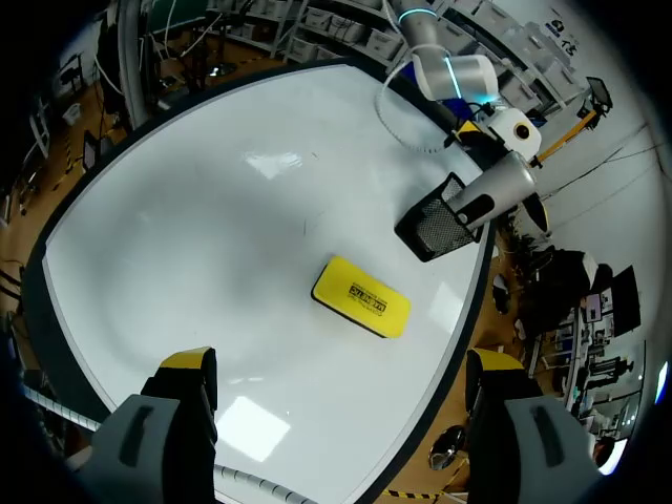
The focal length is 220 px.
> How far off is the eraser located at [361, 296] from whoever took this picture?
The depth is 22.3 centimetres.
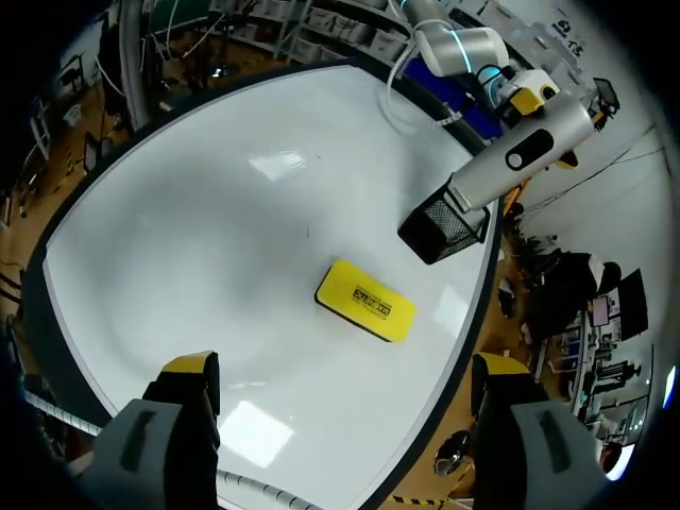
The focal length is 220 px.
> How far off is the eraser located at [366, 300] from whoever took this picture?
The depth is 22.4 centimetres.
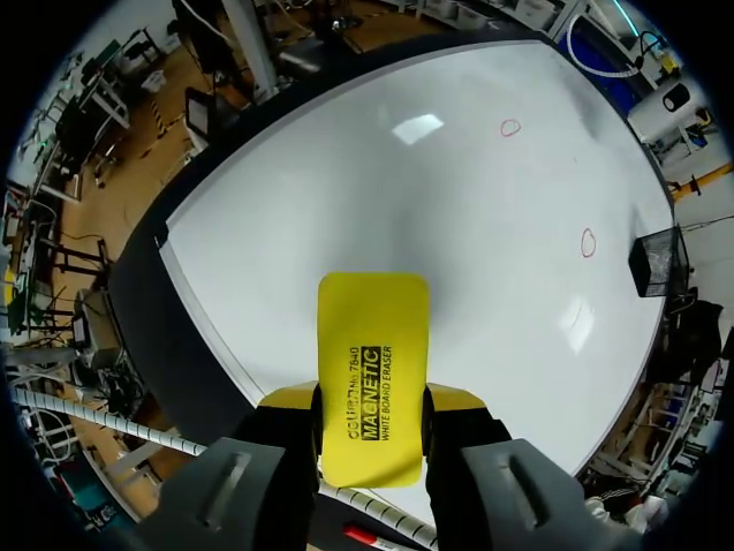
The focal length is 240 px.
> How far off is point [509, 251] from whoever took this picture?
The depth is 18.7 centimetres.
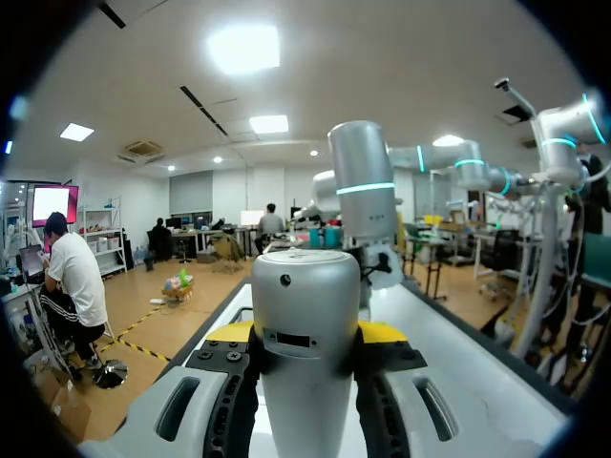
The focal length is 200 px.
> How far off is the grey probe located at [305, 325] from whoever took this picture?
The depth is 7.2 centimetres.
